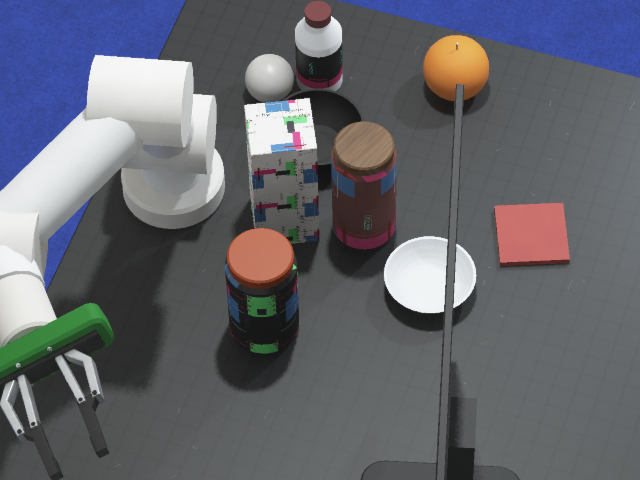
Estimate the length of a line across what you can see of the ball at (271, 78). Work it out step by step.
Physical size ≈ 5.5 cm
Edge pixels: (245, 78), (293, 78)
Size in the image = 293 − 245 = 48 px
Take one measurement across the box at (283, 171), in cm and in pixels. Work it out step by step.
Physical size ≈ 7.4 cm
Edge pixels: (249, 174), (317, 169)
Size in the image = √((317 − 249)² + (174 − 169)²) = 68 px
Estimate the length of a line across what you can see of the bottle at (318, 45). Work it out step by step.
Physical size ≈ 5.3 cm
Edge pixels: (295, 46), (341, 45)
Size in the image = √((341 − 295)² + (46 − 45)²) = 46 px
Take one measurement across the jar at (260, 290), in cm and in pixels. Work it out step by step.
Physical size ≈ 7.4 cm
Edge pixels: (227, 292), (297, 288)
Size in the image = √((297 − 227)² + (292 − 288)²) = 70 px
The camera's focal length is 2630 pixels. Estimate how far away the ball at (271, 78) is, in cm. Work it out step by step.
Distance = focal length × physical size ÷ size in the image = 2630 × 5.5 ÷ 48 = 301.4 cm
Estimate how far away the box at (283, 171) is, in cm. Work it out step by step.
Distance = focal length × physical size ÷ size in the image = 2630 × 7.4 ÷ 68 = 286.2 cm
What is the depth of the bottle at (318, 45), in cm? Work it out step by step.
Distance = focal length × physical size ÷ size in the image = 2630 × 5.3 ÷ 46 = 303.0 cm
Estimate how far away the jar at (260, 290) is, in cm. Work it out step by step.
Distance = focal length × physical size ÷ size in the image = 2630 × 7.4 ÷ 70 = 278.0 cm
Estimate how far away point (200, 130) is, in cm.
285.6
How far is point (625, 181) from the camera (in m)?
2.988
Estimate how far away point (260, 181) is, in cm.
284.1
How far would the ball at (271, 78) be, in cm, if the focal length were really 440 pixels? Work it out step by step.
Distance = focal length × physical size ÷ size in the image = 440 × 5.5 ÷ 48 = 50.4 cm
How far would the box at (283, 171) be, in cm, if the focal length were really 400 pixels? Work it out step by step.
Distance = focal length × physical size ÷ size in the image = 400 × 7.4 ÷ 68 = 43.5 cm
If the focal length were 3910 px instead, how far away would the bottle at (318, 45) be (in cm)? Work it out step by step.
Distance = focal length × physical size ÷ size in the image = 3910 × 5.3 ÷ 46 = 450.5 cm
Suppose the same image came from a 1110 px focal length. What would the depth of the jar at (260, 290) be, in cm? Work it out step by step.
Distance = focal length × physical size ÷ size in the image = 1110 × 7.4 ÷ 70 = 117.3 cm
